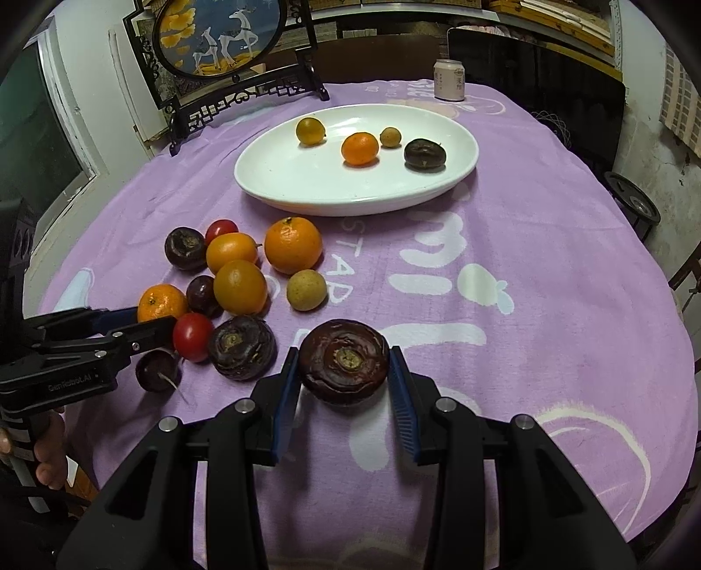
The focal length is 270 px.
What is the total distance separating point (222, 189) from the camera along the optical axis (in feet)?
0.946

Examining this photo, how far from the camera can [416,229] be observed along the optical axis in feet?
0.661

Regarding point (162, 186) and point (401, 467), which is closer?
point (401, 467)

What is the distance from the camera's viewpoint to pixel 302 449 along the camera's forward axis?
4.55 inches

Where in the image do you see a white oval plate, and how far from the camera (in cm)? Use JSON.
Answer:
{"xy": [306, 184], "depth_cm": 25.2}

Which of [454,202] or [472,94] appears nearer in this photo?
[454,202]

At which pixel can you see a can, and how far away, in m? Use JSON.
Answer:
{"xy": [449, 81], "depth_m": 0.386}

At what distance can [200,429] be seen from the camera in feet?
0.226

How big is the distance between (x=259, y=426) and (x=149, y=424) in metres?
0.128

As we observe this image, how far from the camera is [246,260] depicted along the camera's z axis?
183mm

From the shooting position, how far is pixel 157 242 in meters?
0.245

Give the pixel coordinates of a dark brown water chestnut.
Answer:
[345,366]

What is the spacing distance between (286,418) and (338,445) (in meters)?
0.049

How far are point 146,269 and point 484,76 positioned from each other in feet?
11.895

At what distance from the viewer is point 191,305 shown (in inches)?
6.53

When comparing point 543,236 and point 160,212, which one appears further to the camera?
point 160,212

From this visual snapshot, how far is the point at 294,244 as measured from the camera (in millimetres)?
171

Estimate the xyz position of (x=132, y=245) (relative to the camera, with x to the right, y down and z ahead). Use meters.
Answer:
(-0.264, -0.050, 0.252)

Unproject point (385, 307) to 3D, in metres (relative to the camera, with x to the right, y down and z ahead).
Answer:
(0.024, 0.013, 0.163)

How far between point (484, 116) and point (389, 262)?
0.366 m
